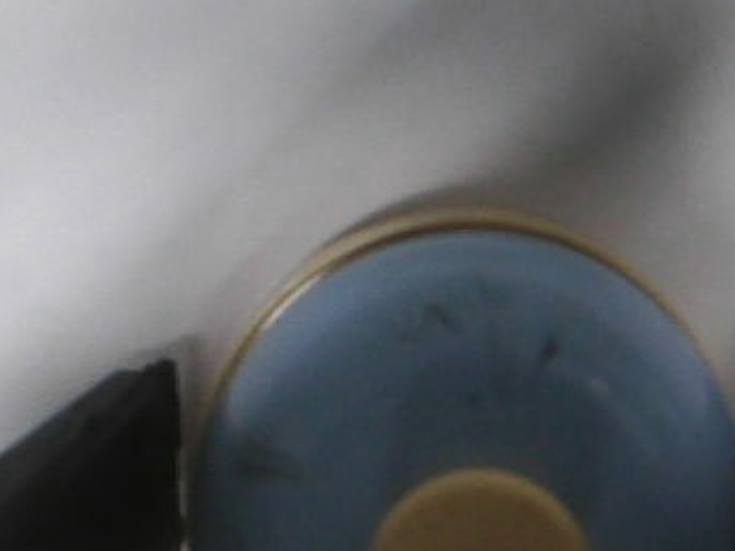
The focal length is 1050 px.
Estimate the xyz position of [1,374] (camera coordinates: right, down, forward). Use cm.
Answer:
(-4.4, 1.2, 13.4)

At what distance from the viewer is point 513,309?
0.103 m

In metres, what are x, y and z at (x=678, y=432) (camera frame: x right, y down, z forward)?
(0.029, 0.015, 0.097)

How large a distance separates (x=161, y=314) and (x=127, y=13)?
0.121 ft

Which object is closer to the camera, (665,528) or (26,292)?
(665,528)

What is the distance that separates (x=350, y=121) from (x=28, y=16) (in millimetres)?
40

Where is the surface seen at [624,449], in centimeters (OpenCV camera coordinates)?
(2.3, 1.6, 9.6)

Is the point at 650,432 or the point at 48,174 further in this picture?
the point at 48,174

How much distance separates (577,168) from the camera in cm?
12.9

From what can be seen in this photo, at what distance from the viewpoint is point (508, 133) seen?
12.9 centimetres

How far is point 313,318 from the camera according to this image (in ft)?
0.356

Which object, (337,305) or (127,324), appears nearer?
(337,305)

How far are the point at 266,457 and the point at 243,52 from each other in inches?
2.04

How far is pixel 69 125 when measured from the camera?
0.131 m

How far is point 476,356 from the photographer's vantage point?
0.327 ft

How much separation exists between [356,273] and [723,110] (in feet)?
0.172

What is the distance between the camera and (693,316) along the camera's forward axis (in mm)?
129

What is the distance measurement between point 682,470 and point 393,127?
5.5 centimetres

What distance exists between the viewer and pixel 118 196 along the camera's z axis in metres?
0.132

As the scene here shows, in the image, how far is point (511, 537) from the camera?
92 mm

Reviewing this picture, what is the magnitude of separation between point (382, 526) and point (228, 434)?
20mm
